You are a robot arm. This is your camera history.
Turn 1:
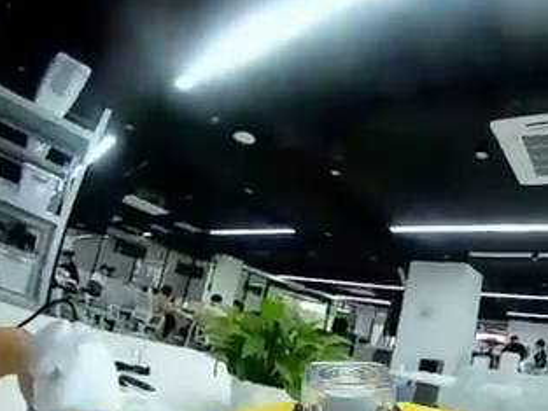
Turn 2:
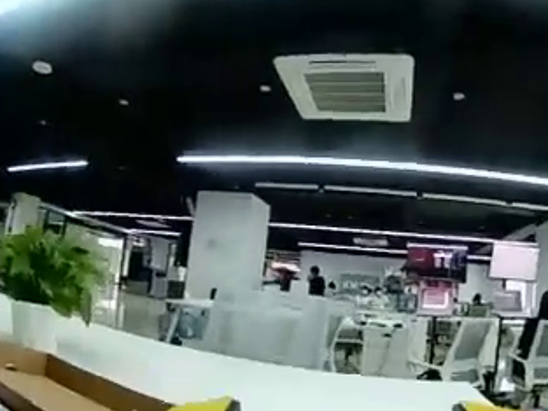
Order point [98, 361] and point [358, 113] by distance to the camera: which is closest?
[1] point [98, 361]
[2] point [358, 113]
1
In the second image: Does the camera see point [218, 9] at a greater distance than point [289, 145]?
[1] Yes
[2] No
2
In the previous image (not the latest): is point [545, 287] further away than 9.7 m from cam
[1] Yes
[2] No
2
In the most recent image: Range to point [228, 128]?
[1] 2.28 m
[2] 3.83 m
2
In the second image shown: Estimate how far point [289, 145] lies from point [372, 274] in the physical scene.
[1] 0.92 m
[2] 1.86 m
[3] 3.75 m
2
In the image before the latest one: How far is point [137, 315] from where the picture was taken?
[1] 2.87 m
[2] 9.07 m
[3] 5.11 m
3
